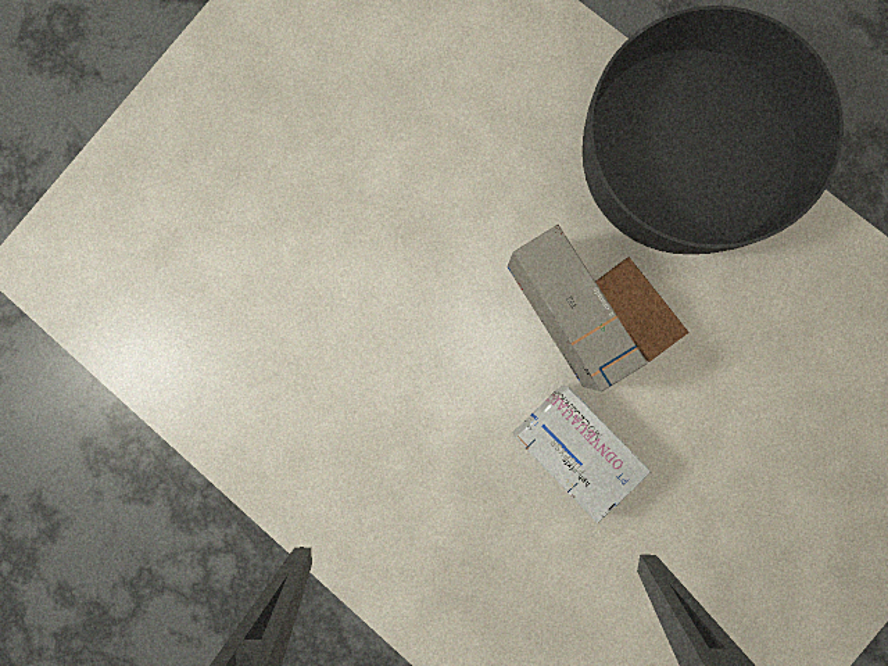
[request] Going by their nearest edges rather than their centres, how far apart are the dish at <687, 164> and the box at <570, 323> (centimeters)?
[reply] 3 cm.
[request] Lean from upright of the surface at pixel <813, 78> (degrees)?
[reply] 3°.
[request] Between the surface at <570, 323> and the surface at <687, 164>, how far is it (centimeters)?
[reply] 13 cm.
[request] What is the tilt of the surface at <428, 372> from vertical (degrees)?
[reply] 90°.
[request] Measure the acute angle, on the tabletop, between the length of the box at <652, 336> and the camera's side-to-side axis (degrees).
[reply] 53°.
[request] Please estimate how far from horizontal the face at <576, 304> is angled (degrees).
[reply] 0°.
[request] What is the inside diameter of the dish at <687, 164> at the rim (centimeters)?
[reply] 13 cm.
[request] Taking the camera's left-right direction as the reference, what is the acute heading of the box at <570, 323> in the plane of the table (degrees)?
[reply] 58°.
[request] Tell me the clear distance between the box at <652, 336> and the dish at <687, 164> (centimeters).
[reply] 1 cm.
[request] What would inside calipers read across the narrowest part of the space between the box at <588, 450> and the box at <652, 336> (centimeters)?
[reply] 4 cm.
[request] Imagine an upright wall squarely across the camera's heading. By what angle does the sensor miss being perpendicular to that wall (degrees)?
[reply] 4°.
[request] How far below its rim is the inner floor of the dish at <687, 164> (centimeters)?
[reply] 3 cm.
